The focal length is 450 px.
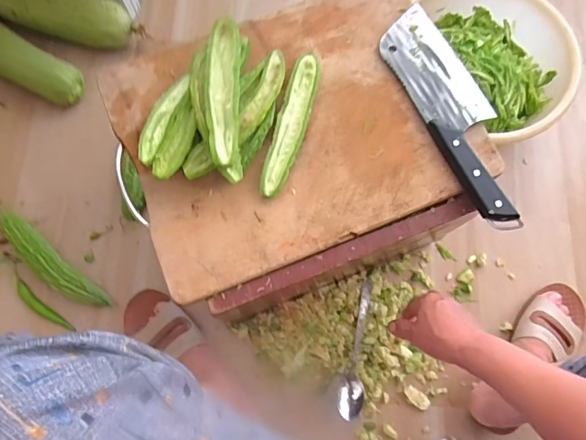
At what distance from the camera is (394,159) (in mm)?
503

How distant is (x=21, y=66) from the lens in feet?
2.308

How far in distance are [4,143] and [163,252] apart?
46.8 centimetres

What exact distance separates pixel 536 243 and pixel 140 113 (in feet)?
2.034

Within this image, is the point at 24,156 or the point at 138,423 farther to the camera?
the point at 24,156

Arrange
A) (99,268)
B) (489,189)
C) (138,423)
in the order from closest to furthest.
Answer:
1. (138,423)
2. (489,189)
3. (99,268)

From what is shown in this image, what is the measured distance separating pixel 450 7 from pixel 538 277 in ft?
1.556

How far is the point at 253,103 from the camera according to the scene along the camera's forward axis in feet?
1.613

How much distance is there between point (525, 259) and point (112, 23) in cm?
78.0

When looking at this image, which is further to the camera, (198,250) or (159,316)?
(159,316)

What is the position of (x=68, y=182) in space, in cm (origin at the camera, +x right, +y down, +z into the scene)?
(-37.0, -6.2, 73.8)

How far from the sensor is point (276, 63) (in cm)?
50.2

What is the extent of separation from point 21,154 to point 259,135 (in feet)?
1.611

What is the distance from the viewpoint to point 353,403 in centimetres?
61.2

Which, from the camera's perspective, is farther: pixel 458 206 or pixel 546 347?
pixel 546 347

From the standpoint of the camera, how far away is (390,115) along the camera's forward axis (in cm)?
51.8

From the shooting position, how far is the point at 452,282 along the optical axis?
70.7 cm

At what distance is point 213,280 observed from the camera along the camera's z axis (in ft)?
1.540

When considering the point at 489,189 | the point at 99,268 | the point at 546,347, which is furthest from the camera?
the point at 99,268

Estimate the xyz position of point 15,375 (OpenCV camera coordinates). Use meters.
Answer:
(-0.159, 0.089, 0.255)

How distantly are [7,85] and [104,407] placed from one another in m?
0.715

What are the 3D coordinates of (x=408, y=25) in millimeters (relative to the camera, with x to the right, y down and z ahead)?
(141, -235, 542)

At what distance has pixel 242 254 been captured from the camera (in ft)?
1.570
